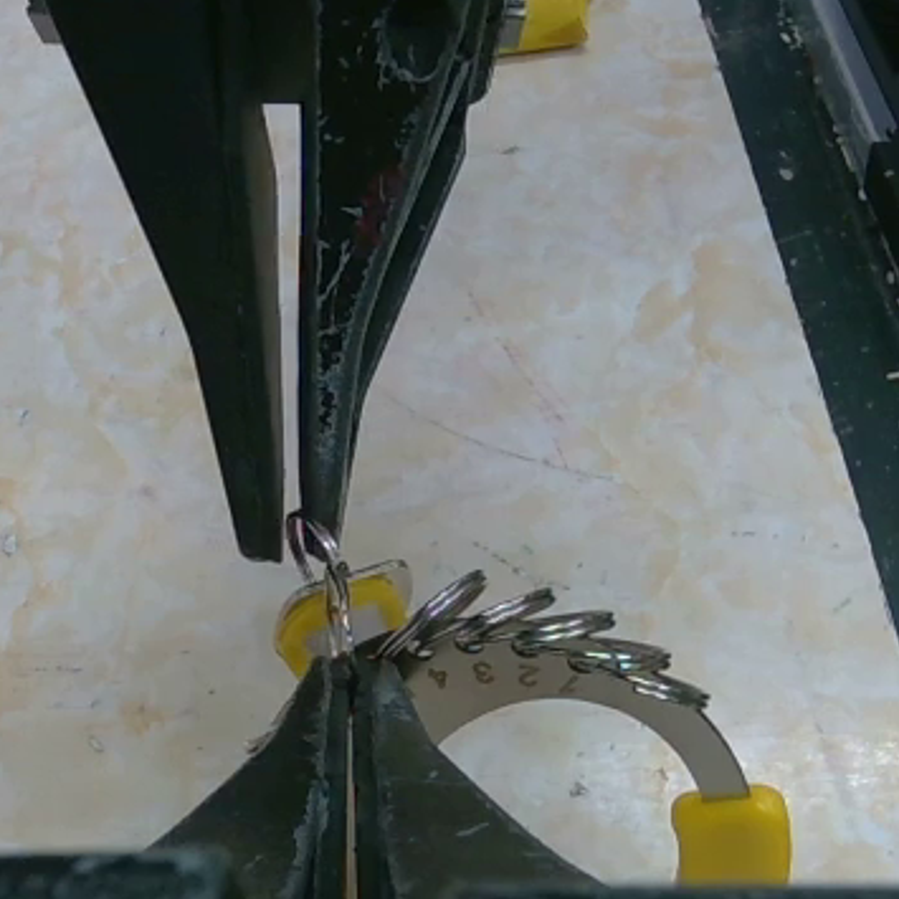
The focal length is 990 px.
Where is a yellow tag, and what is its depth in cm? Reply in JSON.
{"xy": [733, 839], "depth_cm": 15.6}
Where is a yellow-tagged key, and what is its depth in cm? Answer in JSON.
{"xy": [378, 591], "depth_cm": 16.2}
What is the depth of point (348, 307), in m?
0.129
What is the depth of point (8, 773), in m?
0.287
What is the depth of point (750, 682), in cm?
25.6
